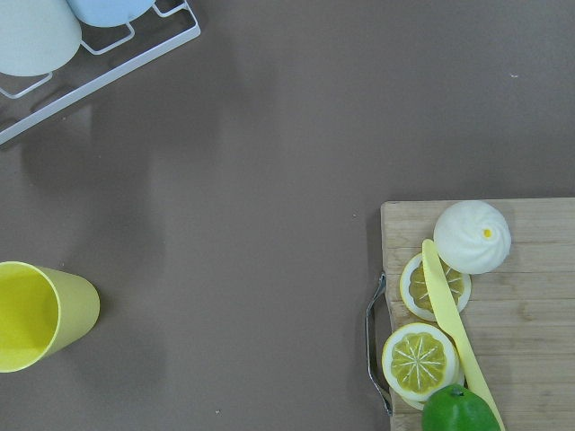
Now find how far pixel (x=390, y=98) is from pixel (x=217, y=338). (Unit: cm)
Around 26.9 cm, point to point.

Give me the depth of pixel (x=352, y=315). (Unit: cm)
Roughly 36.3 cm.

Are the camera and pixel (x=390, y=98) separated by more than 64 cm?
Nope

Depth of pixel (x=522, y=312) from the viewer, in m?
Somewhere near 0.346 m.

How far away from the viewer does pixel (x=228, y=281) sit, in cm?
Roughly 37.0 cm.

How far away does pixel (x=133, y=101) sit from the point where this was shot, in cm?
The depth is 39.6 cm.

